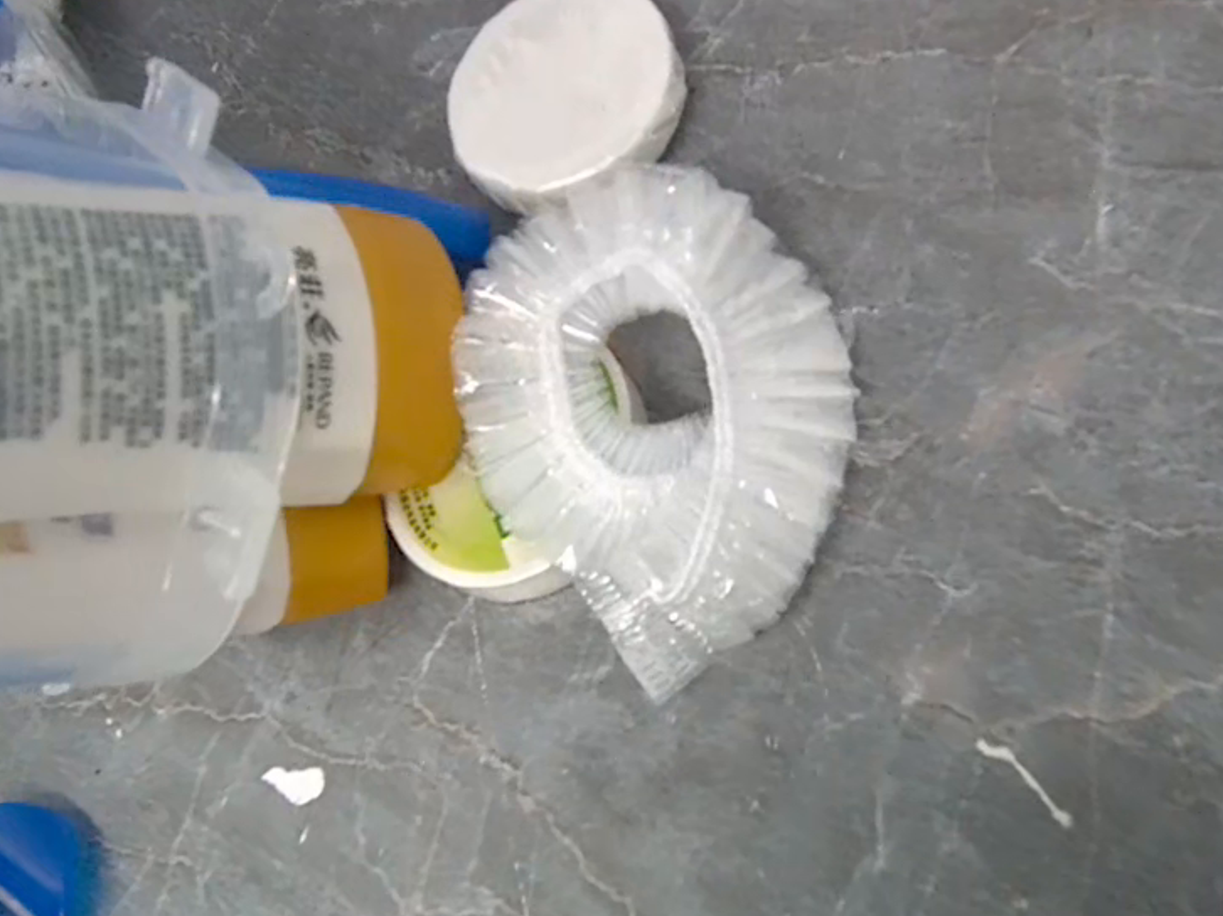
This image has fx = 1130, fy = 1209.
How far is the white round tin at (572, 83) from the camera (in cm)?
20.5
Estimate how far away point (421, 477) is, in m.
0.17
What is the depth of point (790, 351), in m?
0.17
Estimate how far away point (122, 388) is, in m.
0.13
